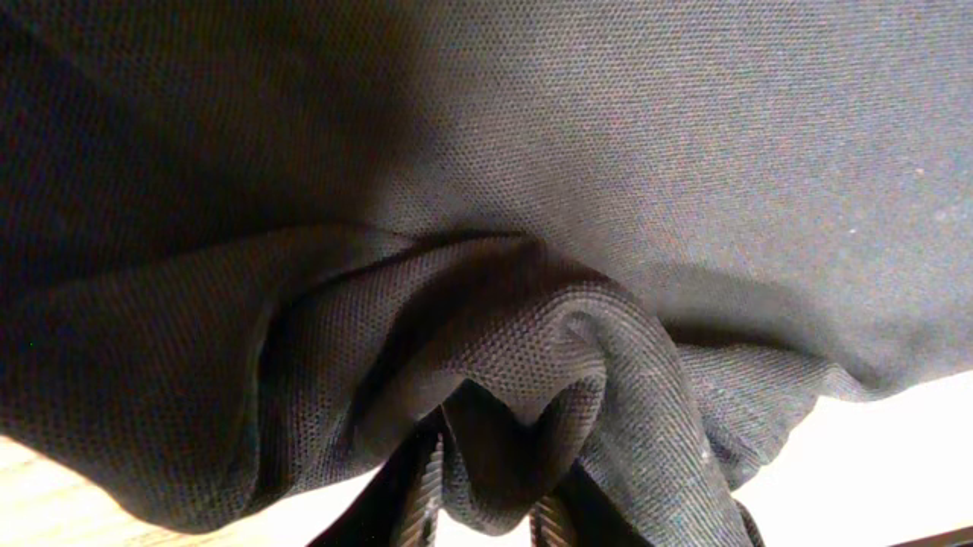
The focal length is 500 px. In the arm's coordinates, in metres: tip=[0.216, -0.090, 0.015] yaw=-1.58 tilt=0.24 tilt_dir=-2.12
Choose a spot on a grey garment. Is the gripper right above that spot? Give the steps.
Grey garment: pixel (701, 157)
Going straight down, the gripper lands at: (484, 449)
Error right in the image ≈ 0.049 m
Error up in the image ≈ 0.047 m
Image right, in the arm's axes = (cos(yaw), sin(yaw)) = (cos(-1.58), sin(-1.58)) = (-0.009, -1.000)
Image up, in the arm's axes = (-sin(yaw), cos(yaw)) = (1.000, -0.009)
Move = error right × image right + error up × image up = 0.049 × (-0.009, -1.000) + 0.047 × (1.000, -0.009) = (0.047, -0.049) m
Goal = tip + move = (0.216, -0.090) + (0.047, -0.049) = (0.263, -0.139) m
Distance to move = √(0.047² + (-0.049)²) = 0.068 m
Lined up (within 0.02 m)? 0.068 ≥ 0.02, so no
